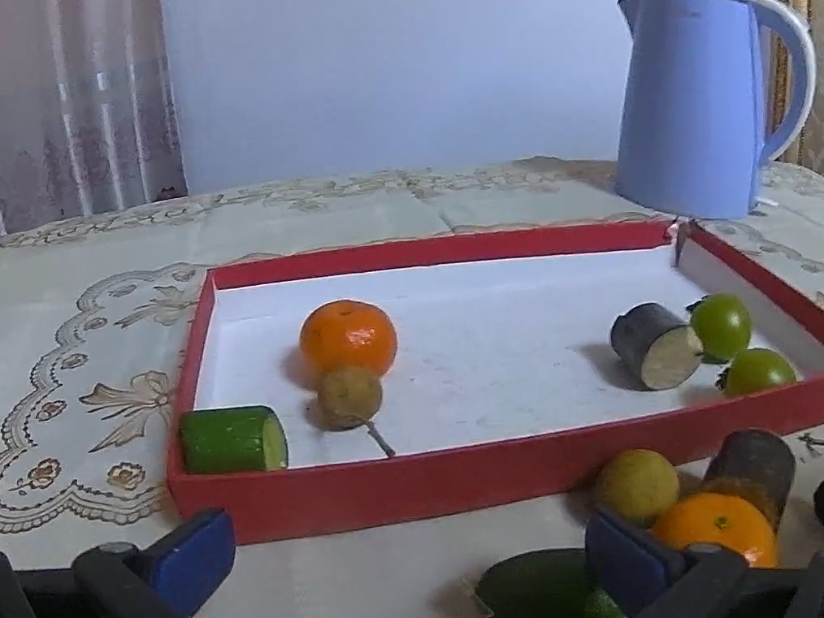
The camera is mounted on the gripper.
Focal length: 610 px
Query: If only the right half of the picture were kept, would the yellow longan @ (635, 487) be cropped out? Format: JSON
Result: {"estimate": "no"}
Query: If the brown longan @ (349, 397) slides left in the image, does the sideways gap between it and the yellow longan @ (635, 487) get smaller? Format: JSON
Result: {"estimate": "no"}
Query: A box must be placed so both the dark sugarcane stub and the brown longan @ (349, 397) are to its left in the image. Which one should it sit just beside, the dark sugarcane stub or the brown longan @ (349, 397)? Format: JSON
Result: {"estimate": "the dark sugarcane stub"}
